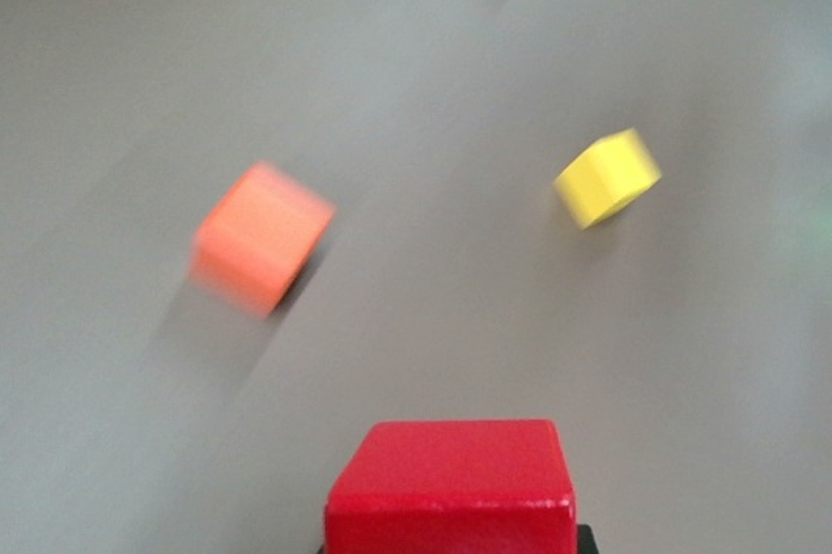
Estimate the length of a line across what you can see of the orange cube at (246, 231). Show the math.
Actual size ≈ 5.3 cm
Endpoints: (213, 210), (302, 266)
Apparent size = √((302 − 213)² + (266 − 210)²) = 105 px
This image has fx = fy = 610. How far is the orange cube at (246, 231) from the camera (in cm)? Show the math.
Distance from the camera = focal length × actual size / apparent size = 610 × 5.3 / 105 = 30.8 cm
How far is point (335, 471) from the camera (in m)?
0.342
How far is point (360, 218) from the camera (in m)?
0.408
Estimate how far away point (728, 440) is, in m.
0.511
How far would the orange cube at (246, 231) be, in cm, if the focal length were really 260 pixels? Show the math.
Distance from the camera = focal length × actual size / apparent size = 260 × 5.3 / 105 = 13.1 cm
